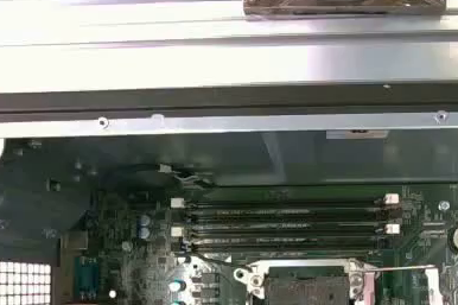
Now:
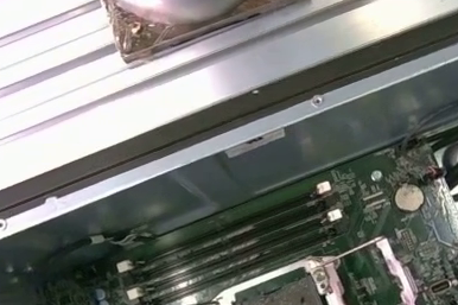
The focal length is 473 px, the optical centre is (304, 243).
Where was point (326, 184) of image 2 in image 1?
[395, 197]
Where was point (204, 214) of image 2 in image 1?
[269, 182]
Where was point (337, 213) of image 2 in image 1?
[396, 227]
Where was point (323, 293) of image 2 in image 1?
[353, 298]
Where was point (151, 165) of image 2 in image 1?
[259, 119]
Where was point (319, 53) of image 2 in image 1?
[429, 71]
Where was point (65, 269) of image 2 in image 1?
[121, 186]
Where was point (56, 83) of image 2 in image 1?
[173, 9]
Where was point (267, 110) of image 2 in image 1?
[390, 108]
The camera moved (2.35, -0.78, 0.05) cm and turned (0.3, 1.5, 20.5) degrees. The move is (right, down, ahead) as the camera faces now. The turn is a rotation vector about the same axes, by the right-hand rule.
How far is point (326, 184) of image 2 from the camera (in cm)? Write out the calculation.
Same point in image 1: (395, 197)
Lens distortion: small
With the camera's turn undone = (395, 197) rotated by (-0.3, -1.5, -20.5) degrees = (361, 173)
Disparity in x = 361 − 326 = 35 px
Pixels from centre = 361 − 304 = 57 px
Depth = (focal length × move right − pixels from centre × move ahead) ÷ disparity = (473 × 2.35 − 57 × 0.05) ÷ 35 = (1111.55 − 2.85) ÷ 35 = 1108.7 ÷ 35 = 31.7 cm
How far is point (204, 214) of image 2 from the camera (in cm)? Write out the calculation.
Same point in image 1: (269, 182)
Lens distortion: small
With the camera's turn undone = (269, 182) rotated by (-0.3, -1.5, -20.5) degrees = (238, 203)
Disparity in x = 238 − 204 = 34 px
Pixels from centre = 238 − 304 = -66 px
Depth = (focal length × move right − pixels from centre × move ahead) ÷ disparity = (473 × 2.35 − (-66) × 0.05) ÷ 34 = (1111.55 − (-3.3)) ÷ 34 = 1114.85 ÷ 34 = 32.8 cm
